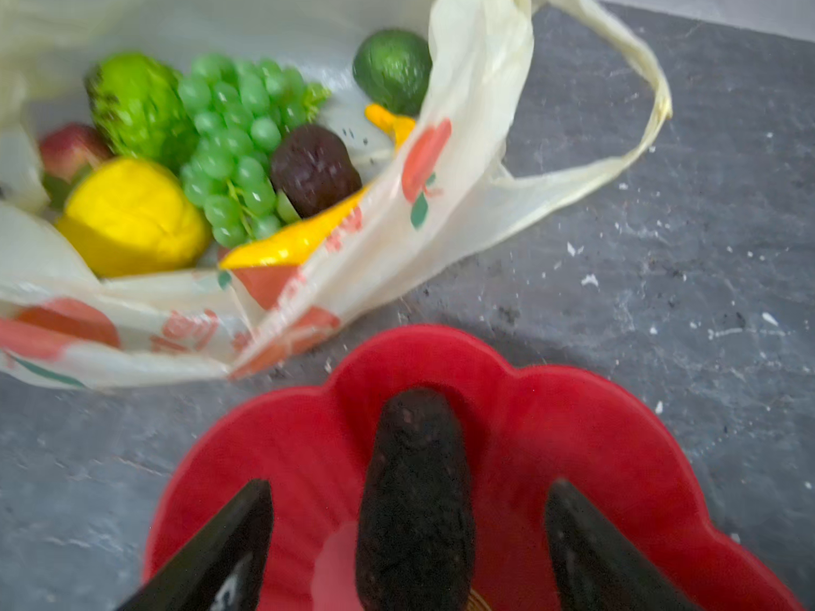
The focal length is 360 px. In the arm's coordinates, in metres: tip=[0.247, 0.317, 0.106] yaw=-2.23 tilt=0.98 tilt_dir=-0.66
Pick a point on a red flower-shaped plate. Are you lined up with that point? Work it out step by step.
Red flower-shaped plate: pixel (548, 421)
Spot straight below the gripper: (406, 499)
Error right in the image ≈ 0.067 m
Error up in the image ≈ 0.029 m
Image right, in the arm's axes = (cos(yaw), sin(yaw)) = (cos(-2.23), sin(-2.23)) = (-0.612, -0.790)
Image up, in the arm's axes = (-sin(yaw), cos(yaw)) = (0.790, -0.612)
Move = error right · image right + error up · image up = 0.067 · (-0.612, -0.790) + 0.029 · (0.790, -0.612) = (-0.018, -0.071) m
Target = tip + move = (0.247, 0.317) + (-0.018, -0.071) = (0.229, 0.246) m
Length of the move = √((-0.018)² + (-0.071)²) = 0.073 m
Lined up (within 0.02 m)? 0.073 ≥ 0.02, so no
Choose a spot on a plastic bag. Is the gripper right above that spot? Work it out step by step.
Plastic bag: pixel (21, 282)
Spot straight below the gripper: (406, 499)
Error right in the image ≈ -0.163 m
Error up in the image ≈ 0.076 m
Image right, in the arm's axes = (cos(yaw), sin(yaw)) = (cos(-2.23), sin(-2.23)) = (-0.612, -0.790)
Image up, in the arm's axes = (-sin(yaw), cos(yaw)) = (0.790, -0.612)
Move = error right · image right + error up · image up = -0.163 · (-0.612, -0.790) + 0.076 · (0.790, -0.612) = (0.160, 0.082) m
Target = tip + move = (0.247, 0.317) + (0.160, 0.082) = (0.407, 0.399) m
Length of the move = √(0.160² + 0.082²) = 0.180 m
Lined up (within 0.02 m)? 0.180 ≥ 0.02, so no
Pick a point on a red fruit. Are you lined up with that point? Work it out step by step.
Red fruit: pixel (423, 157)
Spot straight below the gripper: (406, 499)
Error right in the image ≈ 0.008 m
Error up in the image ≈ 0.128 m
Image right, in the arm's axes = (cos(yaw), sin(yaw)) = (cos(-2.23), sin(-2.23)) = (-0.612, -0.790)
Image up, in the arm's axes = (-sin(yaw), cos(yaw)) = (0.790, -0.612)
Move = error right · image right + error up · image up = 0.008 · (-0.612, -0.790) + 0.128 · (0.790, -0.612) = (0.096, -0.085) m
Target = tip + move = (0.247, 0.317) + (0.096, -0.085) = (0.343, 0.232) m
Length of the move = √(0.096² + (-0.085)²) = 0.128 m
Lined up (within 0.02 m)? 0.128 ≥ 0.02, so no
